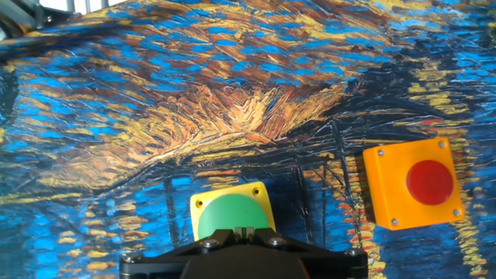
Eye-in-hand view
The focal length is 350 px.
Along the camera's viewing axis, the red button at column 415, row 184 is 30 cm out.
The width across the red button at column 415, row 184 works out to 4 cm.
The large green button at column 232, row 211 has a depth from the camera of 30 cm.
